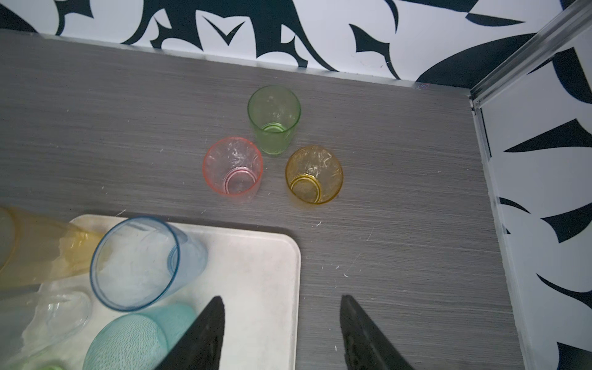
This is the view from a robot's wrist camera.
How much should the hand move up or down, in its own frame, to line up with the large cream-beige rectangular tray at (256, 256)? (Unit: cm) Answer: 16.2 centimeters down
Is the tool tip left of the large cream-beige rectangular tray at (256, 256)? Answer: No
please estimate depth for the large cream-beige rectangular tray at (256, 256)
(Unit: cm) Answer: 34.3 centimeters
